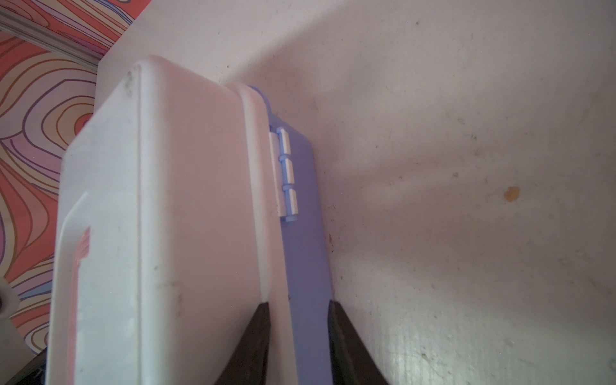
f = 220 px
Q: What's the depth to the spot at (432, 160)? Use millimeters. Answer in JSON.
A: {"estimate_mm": 138}
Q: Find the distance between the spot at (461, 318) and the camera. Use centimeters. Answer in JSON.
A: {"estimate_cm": 12.3}
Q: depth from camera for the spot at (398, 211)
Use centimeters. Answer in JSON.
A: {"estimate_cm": 14.6}
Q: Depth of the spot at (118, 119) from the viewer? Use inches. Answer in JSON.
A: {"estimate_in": 3.9}
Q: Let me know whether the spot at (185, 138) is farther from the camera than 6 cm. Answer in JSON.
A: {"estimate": true}
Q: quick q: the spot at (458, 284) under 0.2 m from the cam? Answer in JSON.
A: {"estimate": true}
